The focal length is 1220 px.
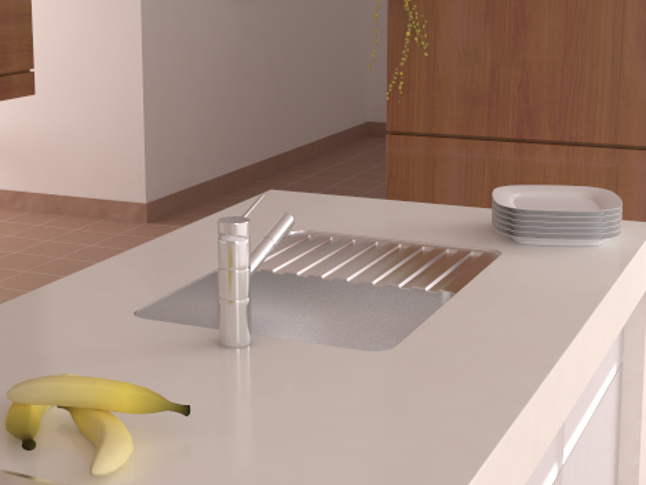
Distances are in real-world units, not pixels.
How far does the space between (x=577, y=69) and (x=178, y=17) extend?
3.16 metres

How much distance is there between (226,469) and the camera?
4.18ft

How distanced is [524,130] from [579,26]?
312 mm

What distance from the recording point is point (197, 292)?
1975 mm

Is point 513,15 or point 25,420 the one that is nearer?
point 25,420

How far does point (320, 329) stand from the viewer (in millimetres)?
2036

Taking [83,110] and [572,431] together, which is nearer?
[572,431]

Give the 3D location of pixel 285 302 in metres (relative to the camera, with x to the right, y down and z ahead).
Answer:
(-0.06, 0.10, 2.05)

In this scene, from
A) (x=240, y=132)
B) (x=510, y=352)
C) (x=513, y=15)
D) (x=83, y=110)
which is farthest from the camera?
(x=240, y=132)

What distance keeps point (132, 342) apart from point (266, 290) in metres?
0.43

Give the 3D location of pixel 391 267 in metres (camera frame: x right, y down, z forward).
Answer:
(0.11, 0.04, 2.06)

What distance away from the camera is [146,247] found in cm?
218

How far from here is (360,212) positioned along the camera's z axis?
246 cm

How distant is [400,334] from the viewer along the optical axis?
1.98m

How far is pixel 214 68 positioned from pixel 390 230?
4237 mm

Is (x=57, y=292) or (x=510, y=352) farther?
(x=57, y=292)

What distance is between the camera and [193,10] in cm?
612

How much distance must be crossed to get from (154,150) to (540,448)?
456cm

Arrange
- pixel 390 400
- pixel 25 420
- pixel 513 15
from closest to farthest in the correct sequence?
pixel 25 420
pixel 390 400
pixel 513 15

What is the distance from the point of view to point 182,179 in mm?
6192

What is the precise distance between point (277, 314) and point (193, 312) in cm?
16

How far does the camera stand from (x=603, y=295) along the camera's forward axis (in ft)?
6.22

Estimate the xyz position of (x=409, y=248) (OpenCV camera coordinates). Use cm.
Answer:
(15, 1, 219)
